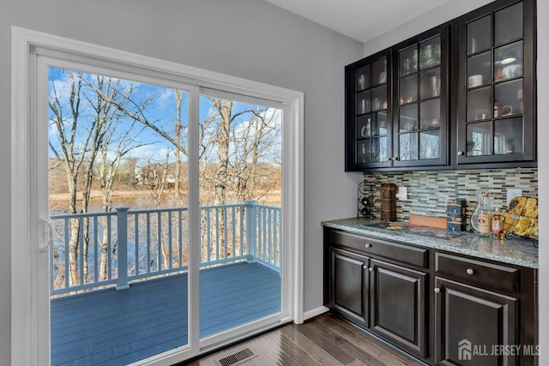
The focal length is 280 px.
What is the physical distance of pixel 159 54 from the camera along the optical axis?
75.8 inches

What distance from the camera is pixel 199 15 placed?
207 cm

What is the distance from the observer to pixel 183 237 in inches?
83.5

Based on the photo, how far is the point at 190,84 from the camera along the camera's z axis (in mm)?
2096

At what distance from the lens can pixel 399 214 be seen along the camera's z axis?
2.86 metres

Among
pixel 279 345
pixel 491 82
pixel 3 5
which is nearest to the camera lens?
pixel 3 5

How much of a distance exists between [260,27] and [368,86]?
1.16 metres

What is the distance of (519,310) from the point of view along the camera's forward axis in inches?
61.9

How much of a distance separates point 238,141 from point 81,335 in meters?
1.75

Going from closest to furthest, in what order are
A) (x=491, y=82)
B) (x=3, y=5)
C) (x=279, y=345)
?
(x=3, y=5) → (x=491, y=82) → (x=279, y=345)

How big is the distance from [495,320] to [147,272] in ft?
7.32

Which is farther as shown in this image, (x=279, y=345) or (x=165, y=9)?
(x=279, y=345)

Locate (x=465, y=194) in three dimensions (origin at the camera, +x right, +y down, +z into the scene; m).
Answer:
(1.58, 0.09, 2.36)

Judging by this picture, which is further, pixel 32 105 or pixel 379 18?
pixel 379 18

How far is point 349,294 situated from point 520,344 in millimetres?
1215

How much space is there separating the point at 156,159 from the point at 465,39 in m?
2.39

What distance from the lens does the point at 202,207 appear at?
2.25 metres

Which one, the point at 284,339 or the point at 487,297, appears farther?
the point at 284,339

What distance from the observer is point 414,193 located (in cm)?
271

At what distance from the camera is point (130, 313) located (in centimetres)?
201

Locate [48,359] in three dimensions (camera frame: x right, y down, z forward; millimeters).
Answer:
(-1349, 1055, 1699)

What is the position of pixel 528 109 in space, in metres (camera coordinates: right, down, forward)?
(1.55, -0.45, 1.74)

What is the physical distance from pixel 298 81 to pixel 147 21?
128cm
